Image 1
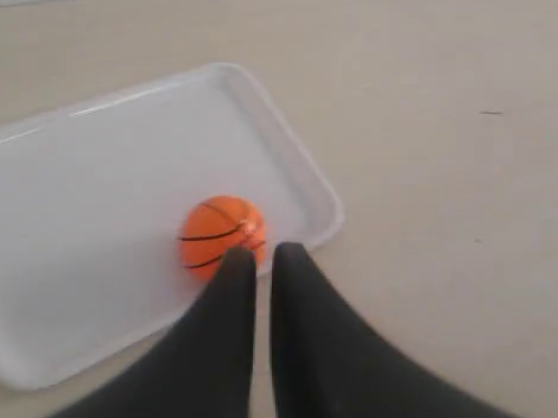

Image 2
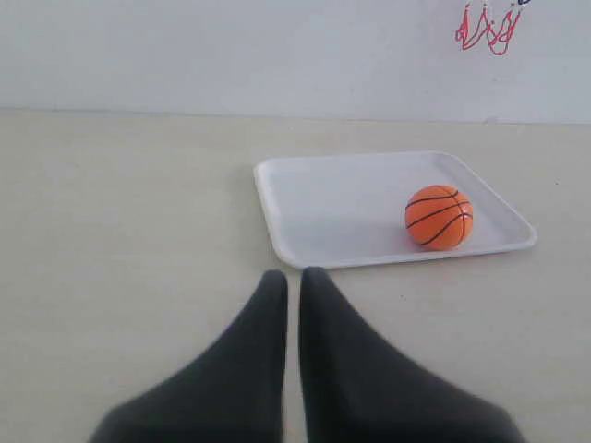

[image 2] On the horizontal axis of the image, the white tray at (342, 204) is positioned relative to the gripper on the right.
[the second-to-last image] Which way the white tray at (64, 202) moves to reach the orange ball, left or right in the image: right.
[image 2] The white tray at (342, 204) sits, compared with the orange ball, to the left in the photo.
